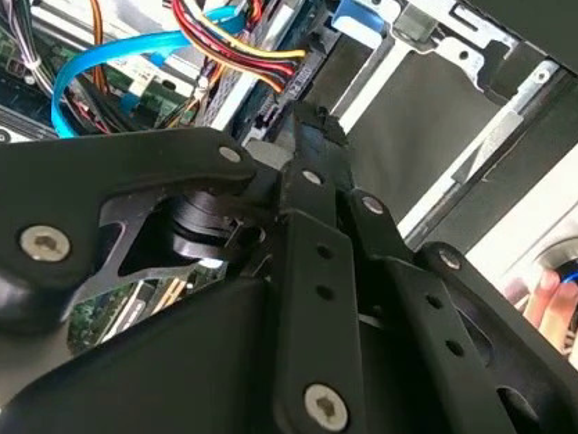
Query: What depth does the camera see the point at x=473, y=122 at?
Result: Around 22.8cm.
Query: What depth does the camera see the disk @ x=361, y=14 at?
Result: Around 17.2cm.
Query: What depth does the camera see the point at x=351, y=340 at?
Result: Around 7.7cm.
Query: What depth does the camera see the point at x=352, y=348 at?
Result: Around 7.6cm.
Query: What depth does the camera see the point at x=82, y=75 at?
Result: Around 28.0cm.
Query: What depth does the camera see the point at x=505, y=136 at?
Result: Around 18.9cm.
